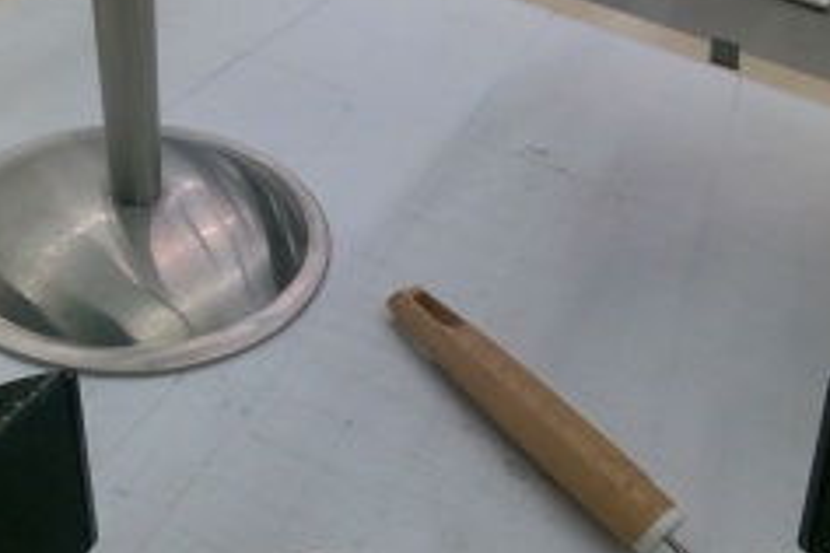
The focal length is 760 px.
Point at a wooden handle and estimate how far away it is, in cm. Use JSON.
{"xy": [537, 421], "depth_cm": 23.8}
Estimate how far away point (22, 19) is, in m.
0.395
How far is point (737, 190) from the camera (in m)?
0.392
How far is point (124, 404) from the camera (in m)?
0.238
